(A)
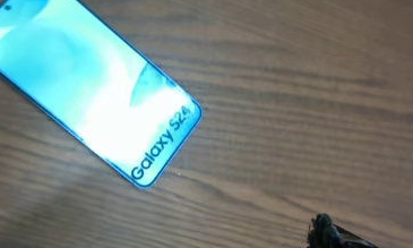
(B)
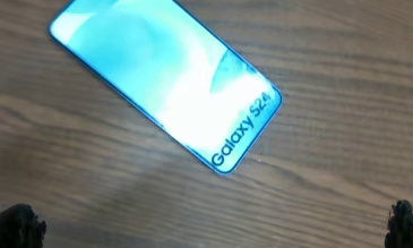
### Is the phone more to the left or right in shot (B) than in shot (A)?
Right.

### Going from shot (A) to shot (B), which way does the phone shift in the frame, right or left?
Right.

